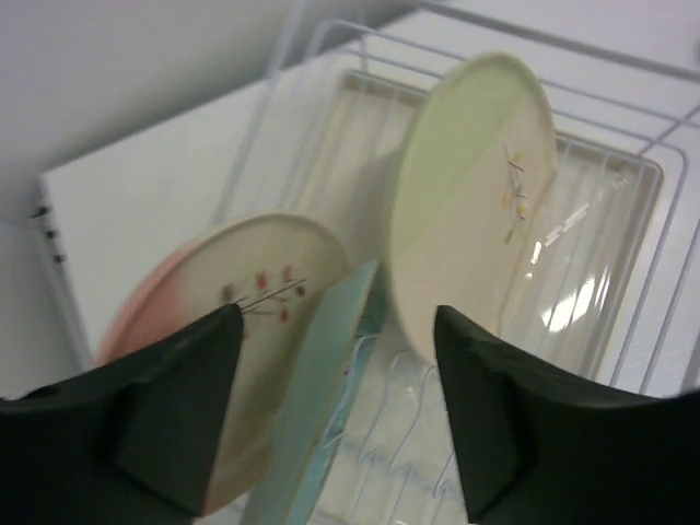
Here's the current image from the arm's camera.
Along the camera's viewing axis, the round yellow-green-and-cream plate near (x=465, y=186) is 0.270 metres out.
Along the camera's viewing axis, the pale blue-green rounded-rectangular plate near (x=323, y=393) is 0.213 metres out.
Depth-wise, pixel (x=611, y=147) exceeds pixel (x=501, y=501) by 0.284 metres.
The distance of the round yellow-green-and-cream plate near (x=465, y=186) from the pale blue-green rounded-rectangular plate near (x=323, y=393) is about 0.154 metres.
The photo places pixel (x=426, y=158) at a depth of 0.232 metres.
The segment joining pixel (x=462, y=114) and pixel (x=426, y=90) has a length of 0.157 metres.
